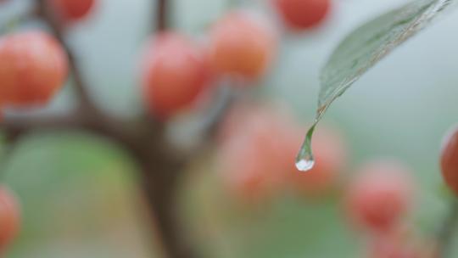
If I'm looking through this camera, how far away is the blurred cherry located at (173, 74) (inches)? 7.8 in
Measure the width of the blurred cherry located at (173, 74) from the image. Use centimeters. 1.0 cm
